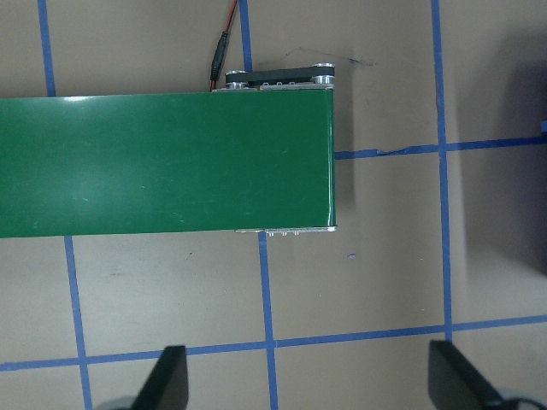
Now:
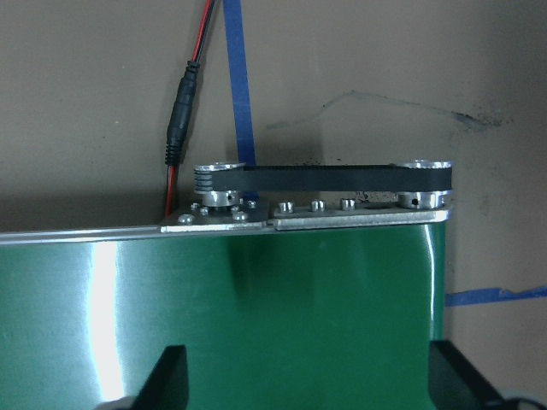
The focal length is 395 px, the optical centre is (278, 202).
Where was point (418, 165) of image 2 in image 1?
[320, 64]
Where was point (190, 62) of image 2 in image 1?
[223, 32]
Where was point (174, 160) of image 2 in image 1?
[214, 77]
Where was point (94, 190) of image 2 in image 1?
[175, 93]
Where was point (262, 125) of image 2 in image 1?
[257, 63]
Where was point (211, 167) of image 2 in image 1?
[234, 72]
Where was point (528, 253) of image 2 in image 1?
[391, 131]
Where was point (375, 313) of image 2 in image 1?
[304, 130]
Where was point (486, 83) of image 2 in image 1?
[364, 45]
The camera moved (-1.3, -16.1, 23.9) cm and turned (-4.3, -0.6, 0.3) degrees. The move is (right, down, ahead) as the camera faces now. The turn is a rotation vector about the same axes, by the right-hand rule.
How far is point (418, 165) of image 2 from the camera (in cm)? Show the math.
In image 1: (320, 64)
Lens distortion: small
With the camera's turn undone = (320, 64) rotated by (4.3, 0.6, -0.3) degrees = (325, 29)
Disparity in y = 29 - 165 = -136 px
Pixels from centre = 29 - 202 = -173 px
Depth = (focal length * move down - pixels from centre * move ahead) / disparity = (395 * (-16.1) - (-173) * 23.9) / (-136) = (-6359.5 - (-4134.7)) / (-136) = -2224.8 / (-136) = 16.4 cm
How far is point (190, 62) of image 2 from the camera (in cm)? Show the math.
In image 1: (223, 32)
Lens distortion: small
With the camera's turn undone = (223, 32) rotated by (4.3, 0.6, -0.3) degrees = (224, -4)
Disparity in y = -4 - 62 = -66 px
Pixels from centre = -4 - 202 = -206 px
Depth = (focal length * move down - pixels from centre * move ahead) / disparity = (395 * (-16.1) - (-206) * 23.9) / (-66) = (-6359.5 - (-4923.4)) / (-66) = -1436.1 / (-66) = 21.8 cm
